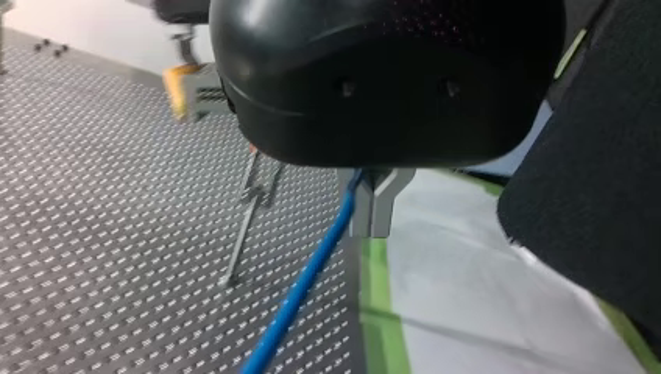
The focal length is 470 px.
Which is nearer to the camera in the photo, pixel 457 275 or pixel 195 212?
pixel 195 212

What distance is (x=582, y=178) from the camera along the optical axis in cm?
76.3

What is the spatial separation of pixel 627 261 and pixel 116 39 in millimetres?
1215

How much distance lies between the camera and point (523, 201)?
0.854 meters

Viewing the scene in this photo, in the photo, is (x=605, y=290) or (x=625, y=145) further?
(x=605, y=290)

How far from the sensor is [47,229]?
0.477 m

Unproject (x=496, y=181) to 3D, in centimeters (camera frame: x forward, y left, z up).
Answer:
(101.2, -34.3, 4.3)

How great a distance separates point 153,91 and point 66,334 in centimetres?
50.2

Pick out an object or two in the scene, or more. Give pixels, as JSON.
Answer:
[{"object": "blue cable", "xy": [301, 287]}]

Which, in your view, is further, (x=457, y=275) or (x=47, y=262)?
(x=457, y=275)

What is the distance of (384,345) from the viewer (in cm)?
51.1

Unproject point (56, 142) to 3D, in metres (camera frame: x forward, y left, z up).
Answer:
(0.595, 0.349, 0.074)

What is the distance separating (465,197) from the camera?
2.976ft

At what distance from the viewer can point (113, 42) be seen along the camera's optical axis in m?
1.195

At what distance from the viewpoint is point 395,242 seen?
0.682m

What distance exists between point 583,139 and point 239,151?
54.5cm

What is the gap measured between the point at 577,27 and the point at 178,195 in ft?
3.539

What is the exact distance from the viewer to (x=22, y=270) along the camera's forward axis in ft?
1.408
